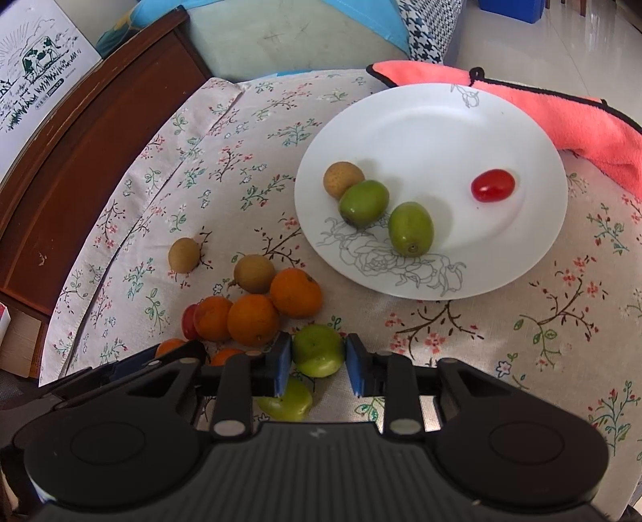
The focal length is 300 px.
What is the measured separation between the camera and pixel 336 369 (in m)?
0.139

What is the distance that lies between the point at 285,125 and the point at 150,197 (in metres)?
0.190

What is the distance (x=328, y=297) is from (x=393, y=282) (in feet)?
0.141

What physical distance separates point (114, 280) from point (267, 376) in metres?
0.292

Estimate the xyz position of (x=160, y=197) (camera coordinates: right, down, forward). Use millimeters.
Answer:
(-189, -88, 320)

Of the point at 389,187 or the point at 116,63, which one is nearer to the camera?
the point at 389,187

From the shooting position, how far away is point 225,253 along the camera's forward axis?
23.5cm

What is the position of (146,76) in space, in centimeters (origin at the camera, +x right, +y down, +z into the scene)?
(-23.8, -27.2, 30.3)

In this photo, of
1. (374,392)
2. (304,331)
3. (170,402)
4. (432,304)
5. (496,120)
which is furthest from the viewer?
(496,120)

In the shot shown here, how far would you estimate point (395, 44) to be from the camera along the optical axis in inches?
10.97

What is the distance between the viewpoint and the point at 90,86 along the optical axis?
227 millimetres

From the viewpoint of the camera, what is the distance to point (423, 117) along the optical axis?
0.221 m

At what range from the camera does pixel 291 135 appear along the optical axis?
285 mm

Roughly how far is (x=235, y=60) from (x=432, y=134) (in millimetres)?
348

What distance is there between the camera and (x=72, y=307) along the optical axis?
26.8 cm

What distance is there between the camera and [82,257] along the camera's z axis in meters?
0.278

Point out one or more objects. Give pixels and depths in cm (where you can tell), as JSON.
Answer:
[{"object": "cherry tomato", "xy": [493, 184], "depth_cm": 15.8}, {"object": "longan", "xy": [344, 179], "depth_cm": 19.5}, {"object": "white plate", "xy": [433, 117], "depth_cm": 21.7}, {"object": "green jujube", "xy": [317, 350], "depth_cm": 13.4}, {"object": "pink towel", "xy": [561, 117]}]

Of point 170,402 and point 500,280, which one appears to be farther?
point 500,280
